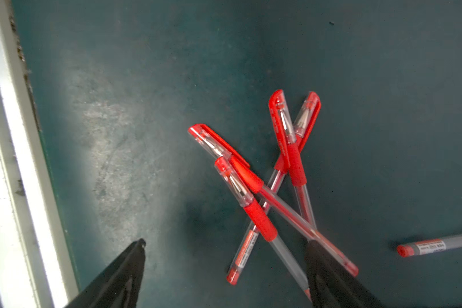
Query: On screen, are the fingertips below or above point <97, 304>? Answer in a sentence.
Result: The fingertips appear above point <97, 304> in the camera image.
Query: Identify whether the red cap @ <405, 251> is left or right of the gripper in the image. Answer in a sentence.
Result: The side of the gripper that the red cap @ <405, 251> is on is the right.
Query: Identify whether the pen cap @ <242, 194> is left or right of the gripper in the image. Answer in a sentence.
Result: The side of the gripper that the pen cap @ <242, 194> is on is the right.
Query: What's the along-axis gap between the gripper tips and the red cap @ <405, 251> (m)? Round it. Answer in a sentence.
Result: Along the tool axis, the red cap @ <405, 251> sits beyond the tool tip by 0.05 meters.
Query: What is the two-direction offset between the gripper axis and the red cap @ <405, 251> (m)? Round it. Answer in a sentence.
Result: The in-plane displacement from the gripper axis to the red cap @ <405, 251> amounts to 0.16 meters right and 0.06 meters down.
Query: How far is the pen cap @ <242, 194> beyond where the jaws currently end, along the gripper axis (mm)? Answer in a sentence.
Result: Along the gripper's pointing direction, the pen cap @ <242, 194> lies ahead of the fingertips by 55 millimeters.
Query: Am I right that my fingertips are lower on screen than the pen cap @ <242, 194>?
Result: Yes.
